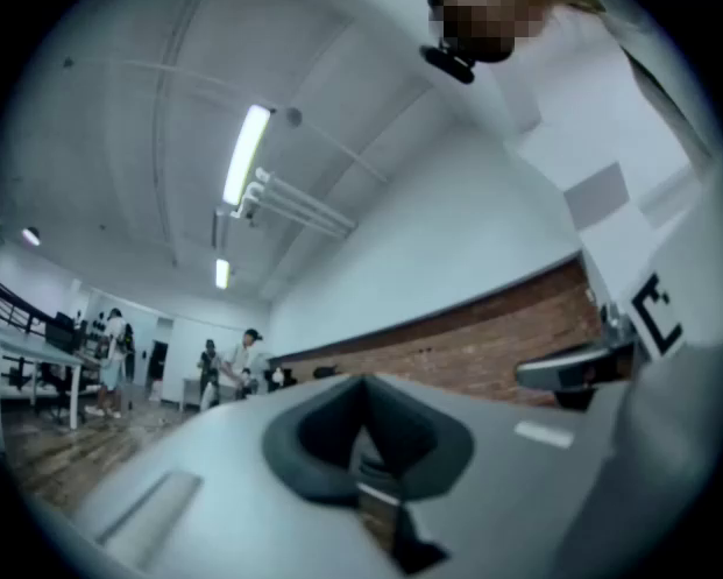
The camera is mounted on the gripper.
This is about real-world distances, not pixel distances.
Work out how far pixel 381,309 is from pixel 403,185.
About 128 cm.
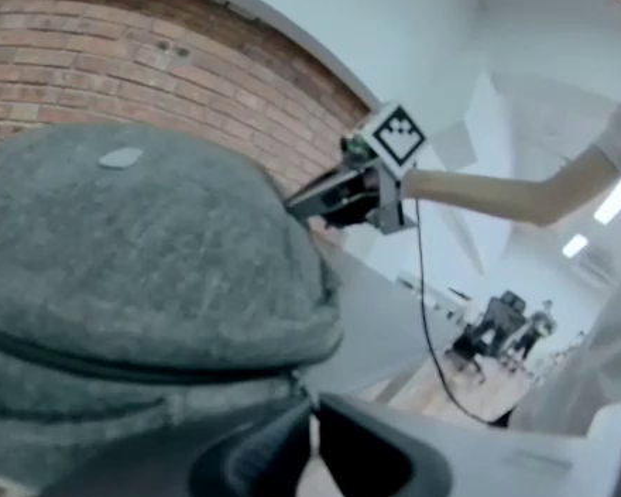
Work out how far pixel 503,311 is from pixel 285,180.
About 267 cm.
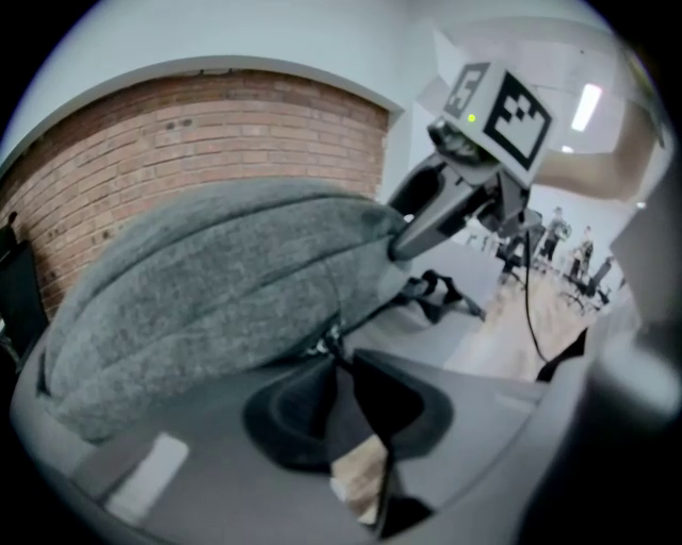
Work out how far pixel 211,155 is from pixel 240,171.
About 14 cm.
